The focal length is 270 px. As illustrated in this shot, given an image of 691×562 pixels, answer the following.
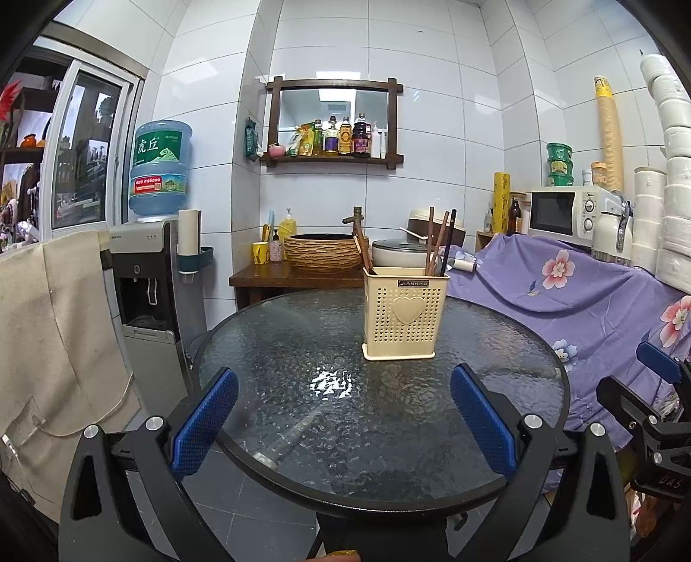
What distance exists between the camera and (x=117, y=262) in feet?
2.48

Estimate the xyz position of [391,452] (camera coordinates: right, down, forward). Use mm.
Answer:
(53, 185, 259)

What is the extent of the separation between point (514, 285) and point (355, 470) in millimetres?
979

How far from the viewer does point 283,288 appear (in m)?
1.09

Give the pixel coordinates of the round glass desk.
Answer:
(302, 389)

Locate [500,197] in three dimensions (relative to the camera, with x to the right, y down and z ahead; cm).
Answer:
(86.2, -51.7, 122.0)

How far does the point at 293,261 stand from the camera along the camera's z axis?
1.12 metres

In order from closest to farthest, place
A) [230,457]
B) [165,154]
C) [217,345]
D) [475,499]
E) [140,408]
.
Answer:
[475,499], [230,457], [217,345], [165,154], [140,408]

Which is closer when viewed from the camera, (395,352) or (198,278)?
(395,352)

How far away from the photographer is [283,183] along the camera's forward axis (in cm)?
136.1

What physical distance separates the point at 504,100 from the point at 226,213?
1.79 meters

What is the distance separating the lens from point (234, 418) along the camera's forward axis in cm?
29.9

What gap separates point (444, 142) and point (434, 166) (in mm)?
177

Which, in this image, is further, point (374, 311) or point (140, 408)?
point (140, 408)

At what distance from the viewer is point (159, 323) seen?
0.86m

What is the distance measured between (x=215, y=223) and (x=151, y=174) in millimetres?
369

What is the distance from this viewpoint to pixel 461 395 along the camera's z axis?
10.1cm

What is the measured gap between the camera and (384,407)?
339 millimetres
